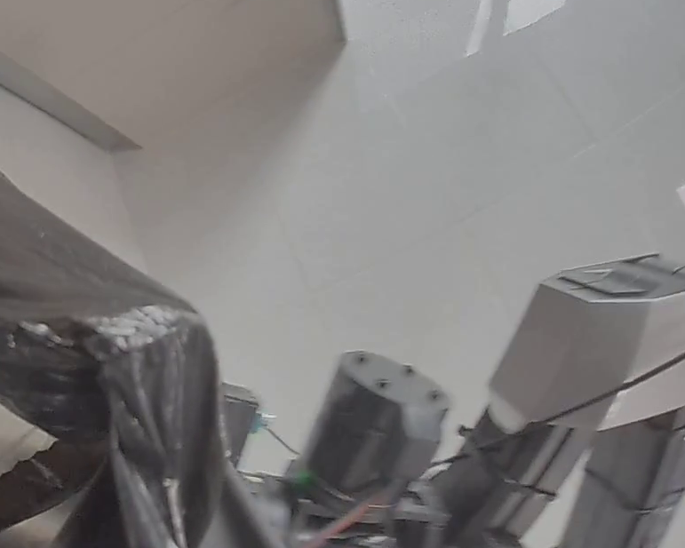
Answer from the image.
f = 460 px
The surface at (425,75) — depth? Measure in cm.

approximately 118.0 cm

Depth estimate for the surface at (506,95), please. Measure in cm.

approximately 115.6 cm

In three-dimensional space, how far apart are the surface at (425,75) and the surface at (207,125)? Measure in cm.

approximately 61.0 cm

